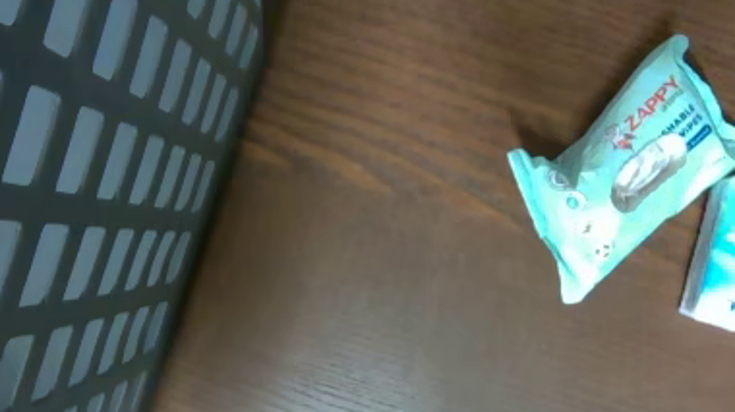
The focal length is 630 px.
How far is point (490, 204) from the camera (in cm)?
34.0
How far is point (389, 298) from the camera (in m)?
0.347
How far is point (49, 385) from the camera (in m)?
0.219
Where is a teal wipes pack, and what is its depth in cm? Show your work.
Location: (660, 147)
Opposite edges: (538, 231), (719, 102)
Apparent size = sqrt((719 - 538)^2 + (231 - 102)^2) = 222 px
True size: about 10.4 cm
Distance = focal length * true size / apparent size = 630 * 10.4 / 222 = 29.5 cm
